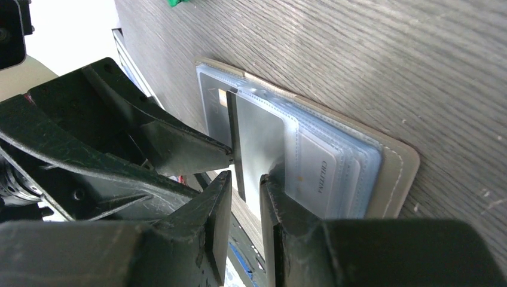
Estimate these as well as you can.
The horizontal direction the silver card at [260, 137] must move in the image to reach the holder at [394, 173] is right.
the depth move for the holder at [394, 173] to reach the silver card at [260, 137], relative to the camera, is farther
